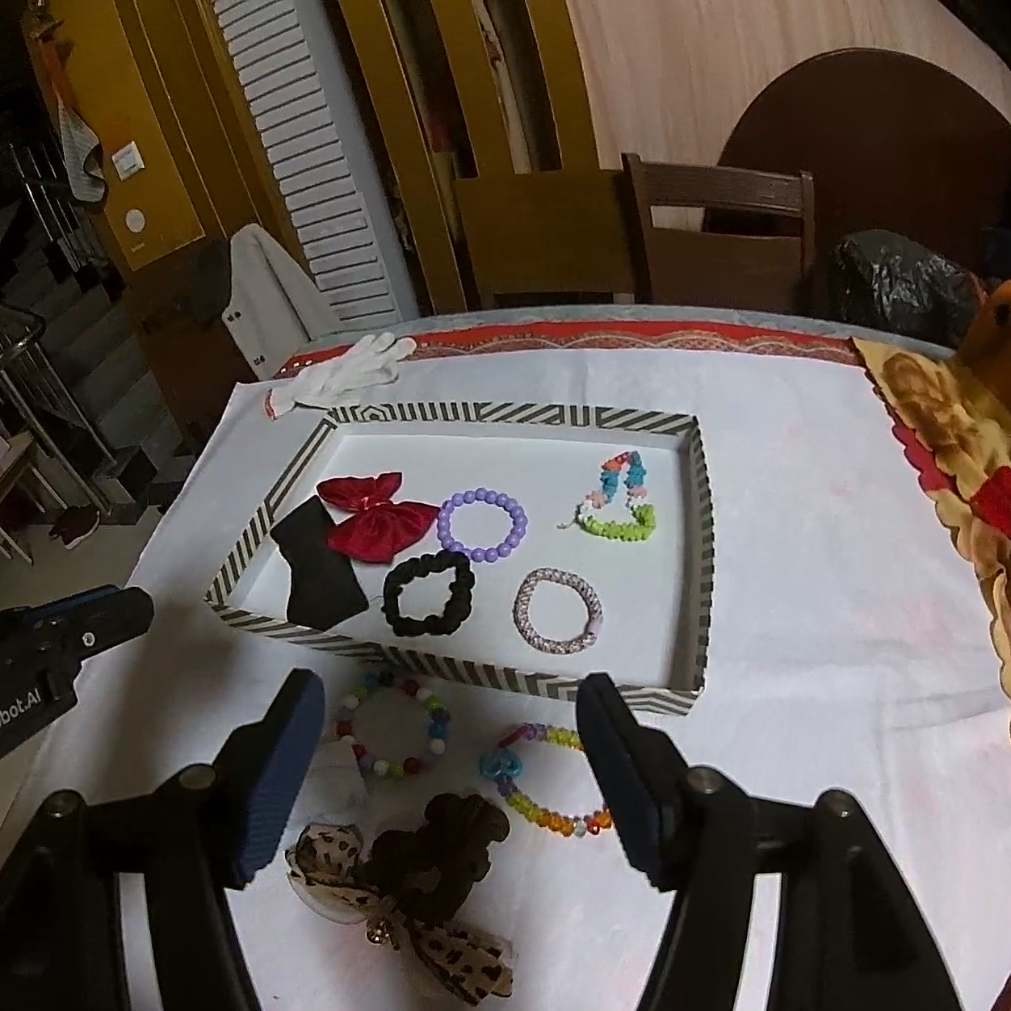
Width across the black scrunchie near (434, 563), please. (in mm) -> 57 mm
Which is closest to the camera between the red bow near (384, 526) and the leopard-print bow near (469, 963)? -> the leopard-print bow
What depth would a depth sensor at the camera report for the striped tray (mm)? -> 358 mm
